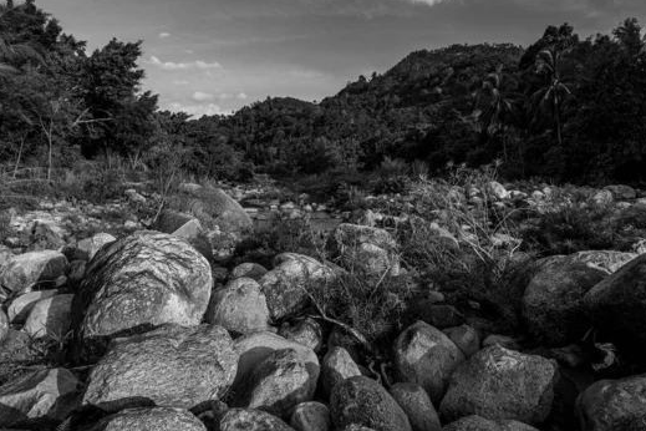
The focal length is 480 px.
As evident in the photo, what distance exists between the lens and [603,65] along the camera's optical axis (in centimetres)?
2482

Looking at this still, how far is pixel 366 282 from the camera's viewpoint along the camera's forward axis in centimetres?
604

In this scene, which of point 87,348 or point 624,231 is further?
point 624,231

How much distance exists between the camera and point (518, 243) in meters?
7.14

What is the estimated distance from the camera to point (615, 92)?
23.5 metres

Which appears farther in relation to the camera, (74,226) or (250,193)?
(250,193)

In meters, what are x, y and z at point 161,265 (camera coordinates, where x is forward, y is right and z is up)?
(5.41, -1.81, -0.56)

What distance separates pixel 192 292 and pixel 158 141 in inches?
1004

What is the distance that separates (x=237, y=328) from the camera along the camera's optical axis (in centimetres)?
571

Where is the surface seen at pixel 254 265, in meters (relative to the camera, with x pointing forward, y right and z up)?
(7.28, -1.03, -0.76)

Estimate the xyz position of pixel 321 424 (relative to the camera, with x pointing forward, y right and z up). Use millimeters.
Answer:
(4105, -11, -1747)

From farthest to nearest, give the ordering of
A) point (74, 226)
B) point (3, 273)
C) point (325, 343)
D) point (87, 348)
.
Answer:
point (74, 226), point (3, 273), point (325, 343), point (87, 348)

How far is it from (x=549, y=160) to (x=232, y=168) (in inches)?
863

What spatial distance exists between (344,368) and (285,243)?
3.62 metres

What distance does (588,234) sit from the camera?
8.35 metres

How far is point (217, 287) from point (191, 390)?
300 cm

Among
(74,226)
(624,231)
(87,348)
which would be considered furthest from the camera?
(74,226)

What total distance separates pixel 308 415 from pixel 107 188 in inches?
643

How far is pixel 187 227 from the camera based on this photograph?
31.3 feet

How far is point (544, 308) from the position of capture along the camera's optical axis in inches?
210

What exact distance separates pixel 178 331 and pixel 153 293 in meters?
0.67

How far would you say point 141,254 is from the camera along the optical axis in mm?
5426
